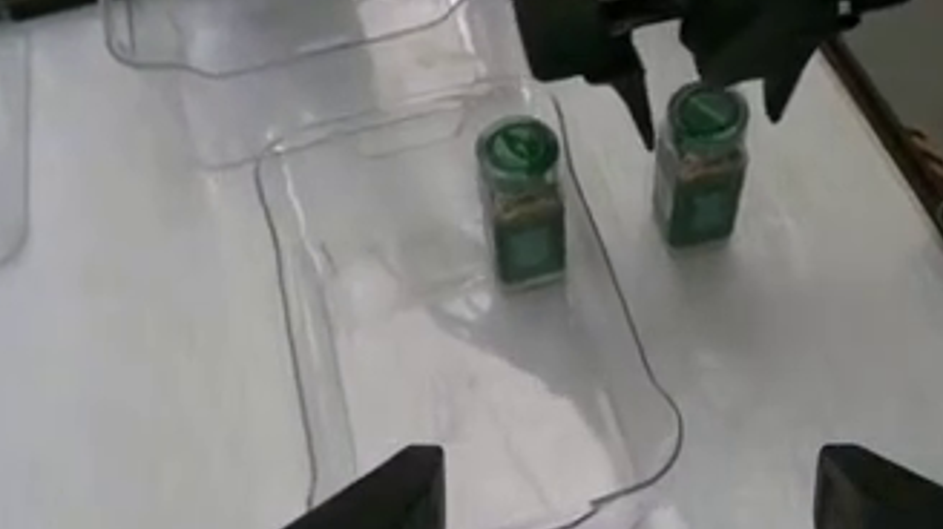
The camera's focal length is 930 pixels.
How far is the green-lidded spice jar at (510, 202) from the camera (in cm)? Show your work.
Real span: about 4.2 cm
Edges: (483, 205), (561, 198)
Span in pixels = sqrt((561 - 483)^2 + (205 - 198)^2) = 78 px
Depth = focal length * real span / span in pixels = 930 * 4.2 / 78 = 50.1 cm
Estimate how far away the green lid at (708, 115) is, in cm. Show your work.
Real span: about 4.1 cm
Edges: (671, 115), (746, 115)
Span in pixels = 746 - 671 = 75 px
Depth = focal length * real span / span in pixels = 930 * 4.1 / 75 = 50.8 cm
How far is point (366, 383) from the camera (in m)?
0.548
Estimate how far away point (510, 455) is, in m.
0.523
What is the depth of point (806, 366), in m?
0.547
